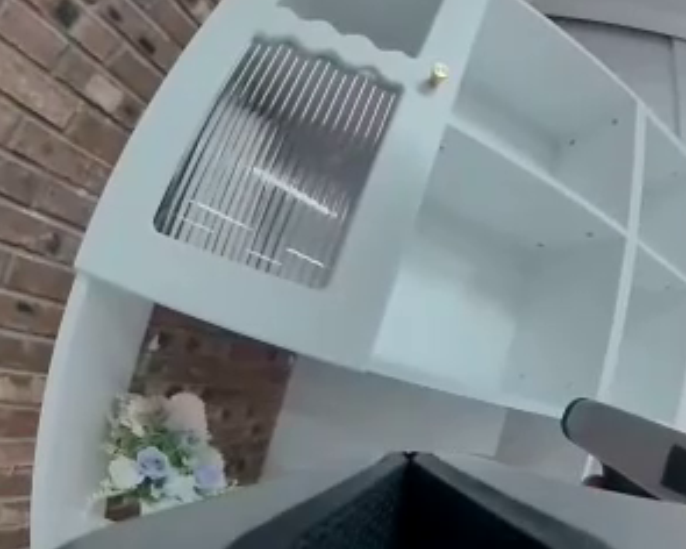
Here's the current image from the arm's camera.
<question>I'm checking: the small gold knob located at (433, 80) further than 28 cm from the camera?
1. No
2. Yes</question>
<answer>2.</answer>
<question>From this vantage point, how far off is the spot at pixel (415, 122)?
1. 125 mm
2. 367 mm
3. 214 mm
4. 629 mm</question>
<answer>2.</answer>
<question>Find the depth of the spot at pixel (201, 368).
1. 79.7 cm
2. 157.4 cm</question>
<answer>1.</answer>
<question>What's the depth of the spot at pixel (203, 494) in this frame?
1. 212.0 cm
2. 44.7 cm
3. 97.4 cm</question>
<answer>2.</answer>
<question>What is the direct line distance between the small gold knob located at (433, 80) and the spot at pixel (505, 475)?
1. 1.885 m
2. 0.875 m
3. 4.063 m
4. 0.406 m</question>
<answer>4.</answer>
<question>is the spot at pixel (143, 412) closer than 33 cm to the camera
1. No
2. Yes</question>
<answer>1.</answer>
